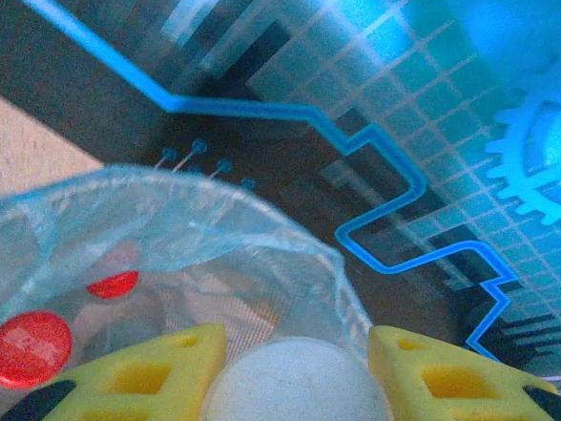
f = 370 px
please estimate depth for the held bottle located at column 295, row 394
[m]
0.068 m

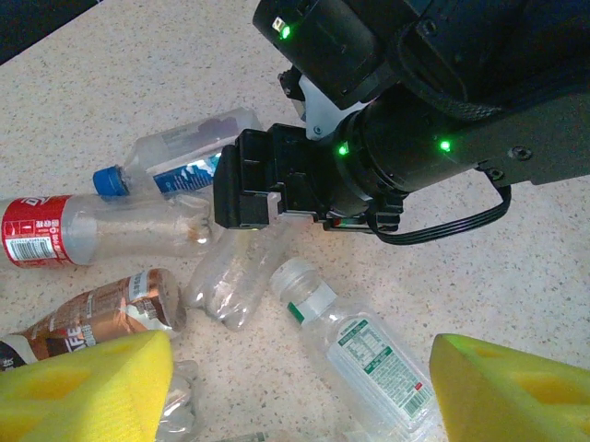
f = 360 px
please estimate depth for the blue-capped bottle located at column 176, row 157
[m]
0.323 m

